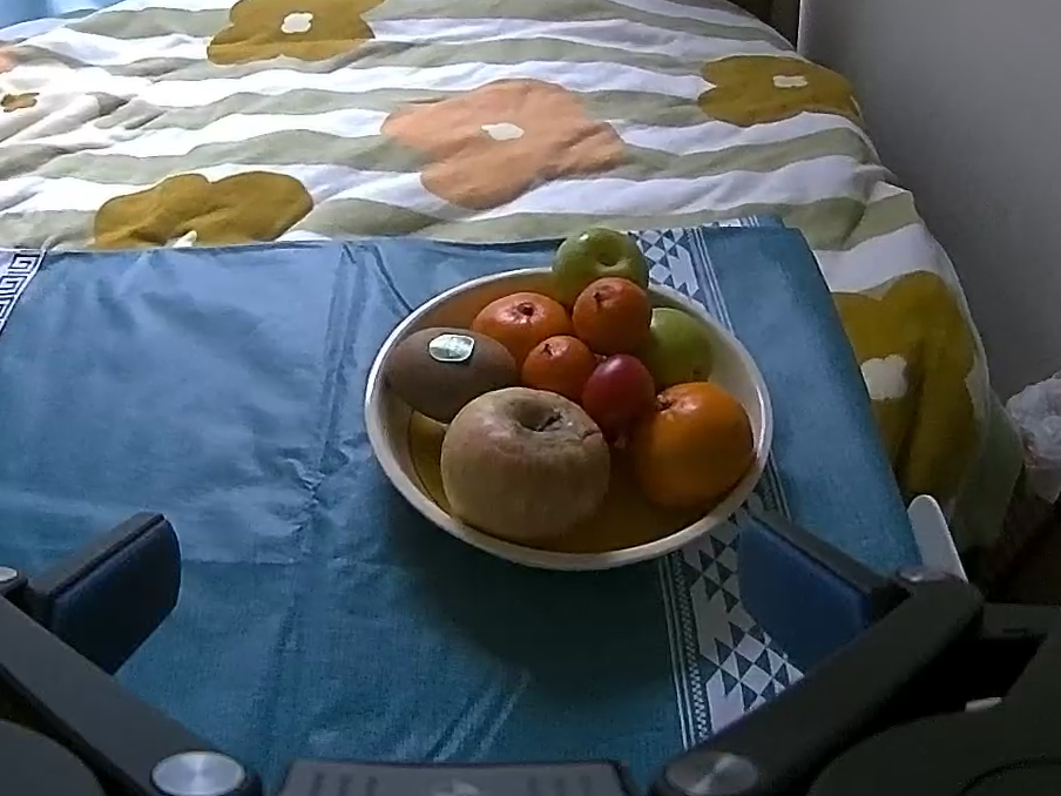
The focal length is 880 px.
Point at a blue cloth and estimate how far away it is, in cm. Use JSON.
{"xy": [207, 391], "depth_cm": 47.7}
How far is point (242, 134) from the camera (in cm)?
106.6
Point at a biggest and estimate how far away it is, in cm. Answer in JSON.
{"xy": [527, 467], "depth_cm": 35.0}
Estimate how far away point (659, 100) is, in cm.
111.4
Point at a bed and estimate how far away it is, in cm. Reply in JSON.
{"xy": [324, 121], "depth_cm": 107.5}
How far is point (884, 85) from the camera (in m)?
1.24
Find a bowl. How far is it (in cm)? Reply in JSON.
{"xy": [752, 377], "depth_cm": 42.8}
